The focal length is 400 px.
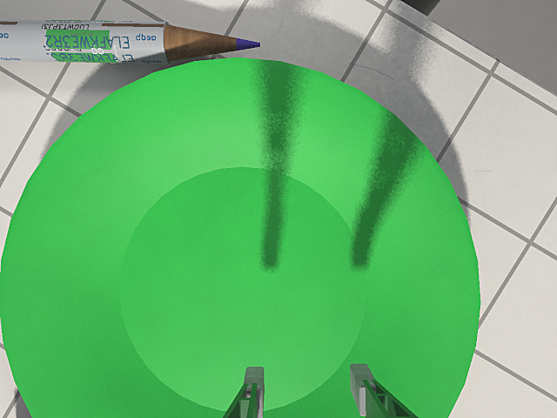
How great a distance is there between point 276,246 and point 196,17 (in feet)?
0.37

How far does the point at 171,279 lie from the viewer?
0.19 meters

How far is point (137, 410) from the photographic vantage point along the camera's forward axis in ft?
0.61

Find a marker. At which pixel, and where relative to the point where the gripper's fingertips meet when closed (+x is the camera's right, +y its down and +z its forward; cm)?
[109,42], offset (-8.4, -13.7, 1.7)

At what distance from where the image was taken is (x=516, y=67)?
3.585 feet

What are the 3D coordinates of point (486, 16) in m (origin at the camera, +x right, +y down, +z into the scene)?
(0.560, -0.520, 1.089)

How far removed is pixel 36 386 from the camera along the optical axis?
17.4 cm

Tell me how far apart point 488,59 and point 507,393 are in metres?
0.16

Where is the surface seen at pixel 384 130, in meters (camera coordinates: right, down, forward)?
(0.044, -0.033, 0.169)

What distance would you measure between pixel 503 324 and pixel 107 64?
0.23m

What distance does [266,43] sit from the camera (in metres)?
0.19

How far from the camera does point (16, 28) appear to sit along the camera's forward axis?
0.17 meters

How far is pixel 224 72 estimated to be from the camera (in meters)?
0.17

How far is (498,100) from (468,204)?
50 mm

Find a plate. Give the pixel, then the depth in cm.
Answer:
[237, 252], 18.9 cm

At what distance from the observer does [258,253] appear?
0.19 meters
